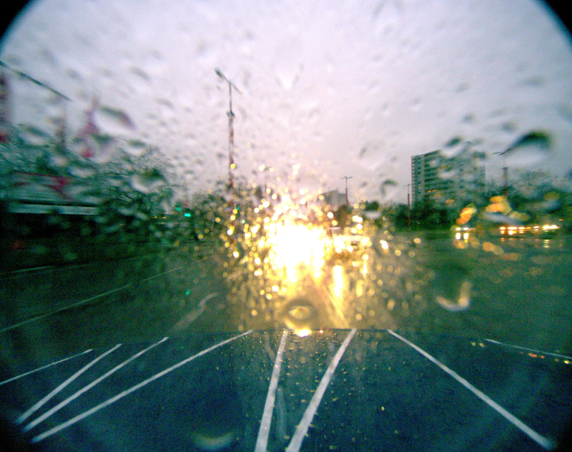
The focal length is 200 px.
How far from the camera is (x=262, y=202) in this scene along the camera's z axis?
152 feet

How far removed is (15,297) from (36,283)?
5.14 ft

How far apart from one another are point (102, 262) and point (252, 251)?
26.0 feet

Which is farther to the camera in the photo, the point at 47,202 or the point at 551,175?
the point at 551,175

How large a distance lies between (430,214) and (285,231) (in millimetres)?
61606

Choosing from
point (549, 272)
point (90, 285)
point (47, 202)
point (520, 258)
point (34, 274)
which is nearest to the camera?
point (90, 285)

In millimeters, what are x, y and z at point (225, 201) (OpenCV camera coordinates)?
(-16576, -7112, 54032)

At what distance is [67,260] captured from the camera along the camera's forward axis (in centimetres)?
1047

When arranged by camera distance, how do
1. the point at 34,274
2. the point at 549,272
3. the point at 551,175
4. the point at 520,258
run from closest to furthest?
1. the point at 549,272
2. the point at 34,274
3. the point at 520,258
4. the point at 551,175

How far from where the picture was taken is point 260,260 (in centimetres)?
1034

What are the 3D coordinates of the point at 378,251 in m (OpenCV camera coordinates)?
(5.90, 1.46, 12.91)

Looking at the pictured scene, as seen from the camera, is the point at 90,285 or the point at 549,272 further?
the point at 549,272

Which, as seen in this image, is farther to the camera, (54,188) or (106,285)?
(54,188)

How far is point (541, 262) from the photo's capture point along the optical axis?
820 centimetres

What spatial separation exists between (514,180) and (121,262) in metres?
110

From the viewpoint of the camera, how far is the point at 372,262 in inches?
346

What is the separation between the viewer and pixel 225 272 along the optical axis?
304 inches

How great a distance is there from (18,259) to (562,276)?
23.2 meters

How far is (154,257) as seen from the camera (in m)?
12.0

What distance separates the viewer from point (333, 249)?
1161 centimetres

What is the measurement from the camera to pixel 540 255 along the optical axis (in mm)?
10000

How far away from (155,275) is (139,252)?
7844mm

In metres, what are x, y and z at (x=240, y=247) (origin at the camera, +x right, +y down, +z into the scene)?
(-4.00, 1.67, 17.21)
